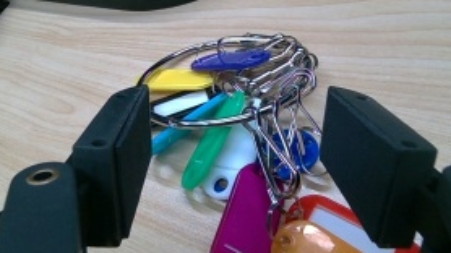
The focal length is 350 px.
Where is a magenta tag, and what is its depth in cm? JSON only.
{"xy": [240, 245], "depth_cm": 12.0}
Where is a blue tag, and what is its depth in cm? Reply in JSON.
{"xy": [245, 59], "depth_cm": 17.8}
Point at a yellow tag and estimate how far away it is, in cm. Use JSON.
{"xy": [177, 80], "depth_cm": 18.9}
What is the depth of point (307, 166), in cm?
14.3
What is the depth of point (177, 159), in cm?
16.3
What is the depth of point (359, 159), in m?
0.08
